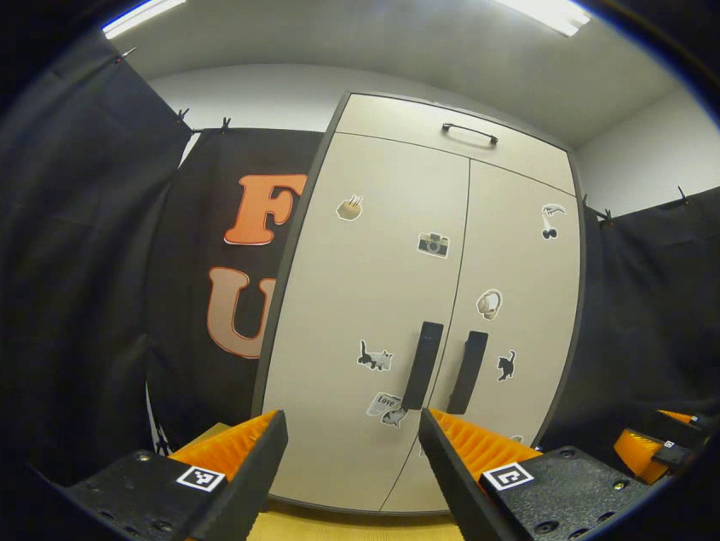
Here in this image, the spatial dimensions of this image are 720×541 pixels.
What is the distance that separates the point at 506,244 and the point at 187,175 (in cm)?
120.3

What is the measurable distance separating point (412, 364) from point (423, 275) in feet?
0.504

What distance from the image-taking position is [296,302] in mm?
400

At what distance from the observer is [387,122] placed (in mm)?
472

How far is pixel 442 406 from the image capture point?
37.1 centimetres

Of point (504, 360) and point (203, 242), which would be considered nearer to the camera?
point (504, 360)

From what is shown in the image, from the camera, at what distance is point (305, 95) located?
3.994 feet

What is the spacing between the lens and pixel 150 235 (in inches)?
32.34

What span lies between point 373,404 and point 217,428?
2.378 feet

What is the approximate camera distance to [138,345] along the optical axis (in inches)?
28.87

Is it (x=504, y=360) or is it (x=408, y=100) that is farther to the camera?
(x=408, y=100)

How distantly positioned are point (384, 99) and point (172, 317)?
1.030 metres

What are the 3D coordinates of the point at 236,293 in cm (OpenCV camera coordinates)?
(-42.8, 8.9, 87.3)

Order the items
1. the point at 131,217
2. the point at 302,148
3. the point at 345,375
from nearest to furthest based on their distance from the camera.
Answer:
1. the point at 345,375
2. the point at 131,217
3. the point at 302,148

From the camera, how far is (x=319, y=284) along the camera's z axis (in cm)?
40.5

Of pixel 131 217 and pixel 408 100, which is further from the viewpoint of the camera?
pixel 131 217

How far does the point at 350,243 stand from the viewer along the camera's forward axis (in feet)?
1.373

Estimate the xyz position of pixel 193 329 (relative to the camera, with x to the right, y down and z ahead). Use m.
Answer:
(-0.600, 0.237, 0.833)

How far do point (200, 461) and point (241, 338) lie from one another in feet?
2.882

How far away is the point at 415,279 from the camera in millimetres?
410

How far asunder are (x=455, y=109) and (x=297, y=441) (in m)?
0.810

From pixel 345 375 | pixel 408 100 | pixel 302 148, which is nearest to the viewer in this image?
pixel 345 375

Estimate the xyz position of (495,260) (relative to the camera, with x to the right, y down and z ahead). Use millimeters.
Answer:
(228, -21, 420)
